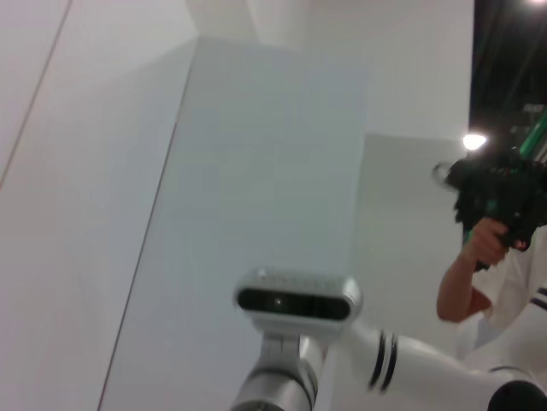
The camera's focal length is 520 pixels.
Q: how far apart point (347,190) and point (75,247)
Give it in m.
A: approx 0.518 metres
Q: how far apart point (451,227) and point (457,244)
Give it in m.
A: approx 0.068 metres
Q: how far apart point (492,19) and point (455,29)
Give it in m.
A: approx 1.833 metres
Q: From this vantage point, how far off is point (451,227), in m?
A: It's 1.932 metres away.
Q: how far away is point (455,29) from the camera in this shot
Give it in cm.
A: It's 223.3 centimetres away.
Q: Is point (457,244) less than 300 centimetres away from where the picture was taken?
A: yes
